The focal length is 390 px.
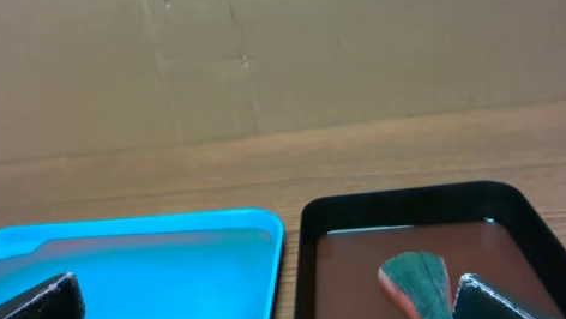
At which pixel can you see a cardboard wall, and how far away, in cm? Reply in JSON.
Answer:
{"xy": [270, 35], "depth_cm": 57.7}

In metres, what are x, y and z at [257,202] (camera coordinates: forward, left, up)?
(0.471, 0.032, -0.051)

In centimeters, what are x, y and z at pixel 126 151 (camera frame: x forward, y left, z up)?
(69.8, 28.6, 1.4)

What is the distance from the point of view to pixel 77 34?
61.7 centimetres

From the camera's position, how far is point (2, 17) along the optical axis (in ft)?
2.04

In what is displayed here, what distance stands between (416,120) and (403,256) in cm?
33.0

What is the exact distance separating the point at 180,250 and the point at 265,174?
0.540 ft

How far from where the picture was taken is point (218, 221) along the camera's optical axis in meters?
0.43

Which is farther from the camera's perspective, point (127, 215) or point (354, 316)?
point (127, 215)

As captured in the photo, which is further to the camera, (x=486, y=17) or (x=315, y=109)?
(x=315, y=109)

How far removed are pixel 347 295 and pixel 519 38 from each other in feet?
1.44

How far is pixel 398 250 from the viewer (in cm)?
35.1

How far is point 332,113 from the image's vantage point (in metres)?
0.62

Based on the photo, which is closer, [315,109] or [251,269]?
[251,269]

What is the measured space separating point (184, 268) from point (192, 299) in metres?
0.05

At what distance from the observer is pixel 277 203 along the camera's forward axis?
1.510ft

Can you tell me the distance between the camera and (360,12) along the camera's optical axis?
0.55 metres

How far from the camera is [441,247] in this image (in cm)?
34.6
